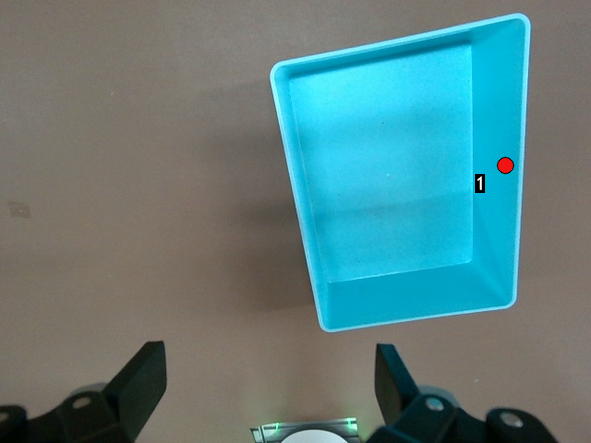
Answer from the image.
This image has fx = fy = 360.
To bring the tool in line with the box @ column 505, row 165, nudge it right.
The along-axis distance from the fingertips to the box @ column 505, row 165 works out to 23.5 cm.
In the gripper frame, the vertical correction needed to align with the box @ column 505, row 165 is 9.6 cm up.
